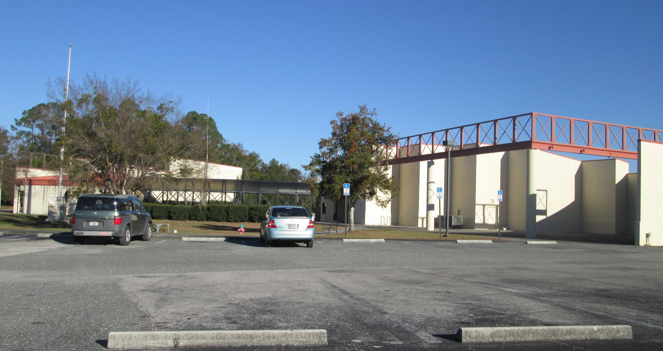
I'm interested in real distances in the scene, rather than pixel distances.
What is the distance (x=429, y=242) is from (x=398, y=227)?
53.3 ft

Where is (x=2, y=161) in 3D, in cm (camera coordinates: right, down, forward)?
(-2309, -101, 3430)

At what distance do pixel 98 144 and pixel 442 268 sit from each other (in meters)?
20.6

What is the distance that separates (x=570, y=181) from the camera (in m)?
39.3

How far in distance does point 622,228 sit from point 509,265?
29428 millimetres

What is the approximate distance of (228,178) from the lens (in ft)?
211

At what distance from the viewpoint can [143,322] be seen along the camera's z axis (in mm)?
5905

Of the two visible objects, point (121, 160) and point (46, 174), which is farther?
point (46, 174)

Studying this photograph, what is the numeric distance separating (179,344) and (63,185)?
3626cm

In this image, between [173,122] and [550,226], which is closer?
[173,122]

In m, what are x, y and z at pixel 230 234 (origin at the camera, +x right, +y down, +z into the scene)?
(-5.51, 3.23, 26.60)

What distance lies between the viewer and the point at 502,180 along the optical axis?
130 ft

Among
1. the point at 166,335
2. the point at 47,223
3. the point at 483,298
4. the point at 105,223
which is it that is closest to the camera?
the point at 166,335

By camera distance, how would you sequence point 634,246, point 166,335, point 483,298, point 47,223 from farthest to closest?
point 47,223, point 634,246, point 483,298, point 166,335

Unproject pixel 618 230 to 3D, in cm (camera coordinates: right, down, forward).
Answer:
(2215, 424, 3766)

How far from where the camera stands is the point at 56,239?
63.0 ft

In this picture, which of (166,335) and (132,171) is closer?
(166,335)

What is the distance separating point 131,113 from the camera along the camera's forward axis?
2674cm

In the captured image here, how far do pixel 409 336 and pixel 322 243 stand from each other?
15660 millimetres

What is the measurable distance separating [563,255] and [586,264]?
3438 mm

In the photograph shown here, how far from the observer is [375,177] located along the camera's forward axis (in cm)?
2895

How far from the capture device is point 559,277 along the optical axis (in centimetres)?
1110

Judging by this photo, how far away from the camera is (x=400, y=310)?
22.8 feet
